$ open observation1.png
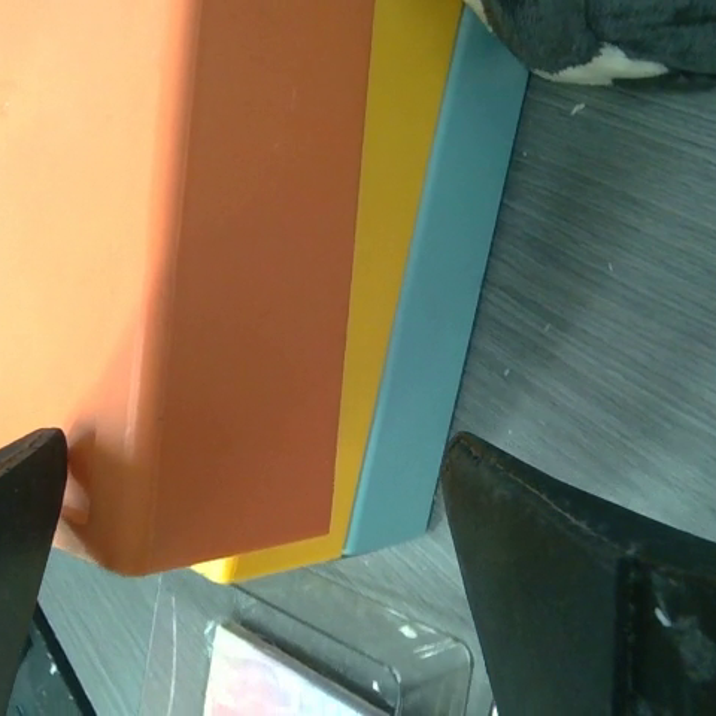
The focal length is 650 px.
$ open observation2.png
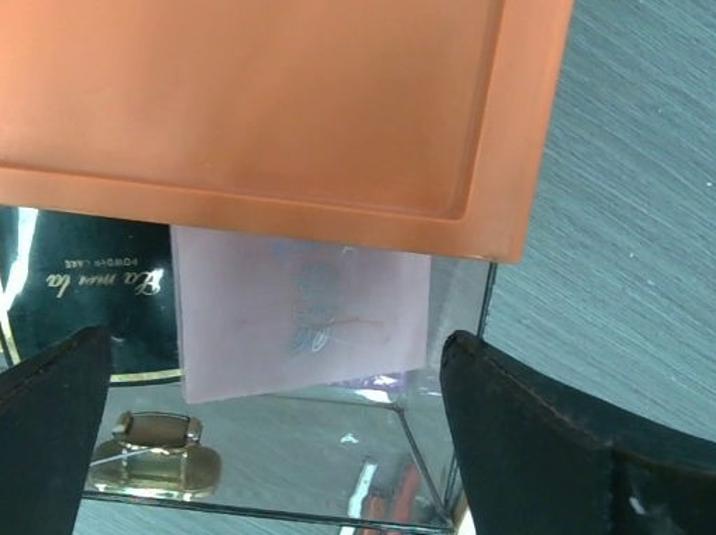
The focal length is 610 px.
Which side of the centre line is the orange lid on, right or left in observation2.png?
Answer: left
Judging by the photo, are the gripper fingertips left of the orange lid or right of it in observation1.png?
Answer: right
